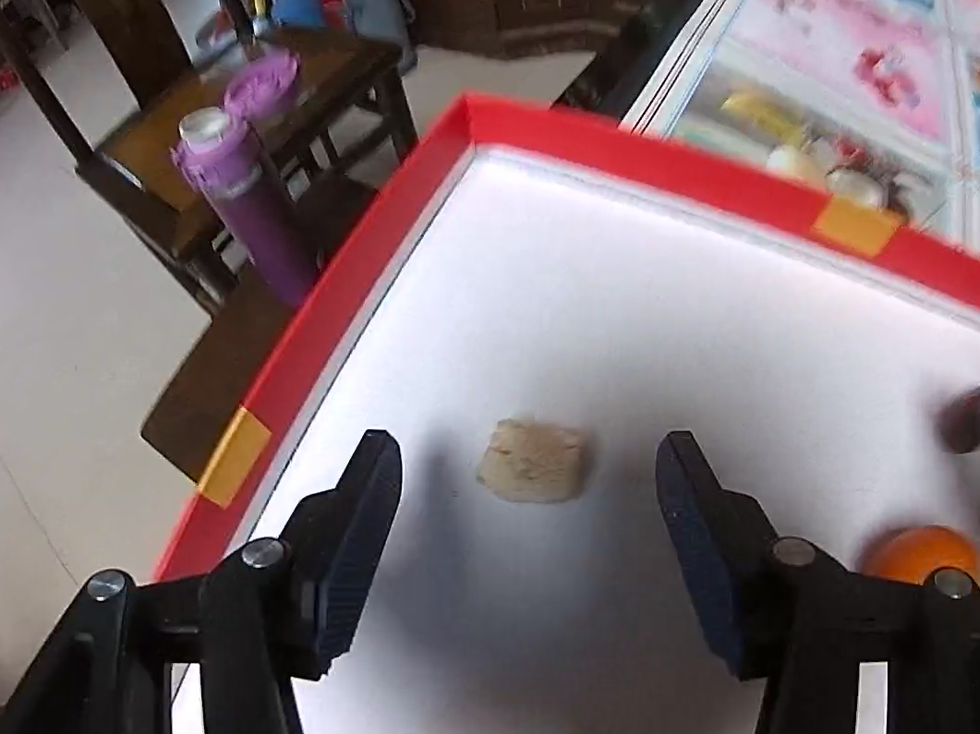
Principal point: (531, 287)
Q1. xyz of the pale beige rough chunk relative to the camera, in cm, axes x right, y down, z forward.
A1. 0.2, 4.1, 12.8

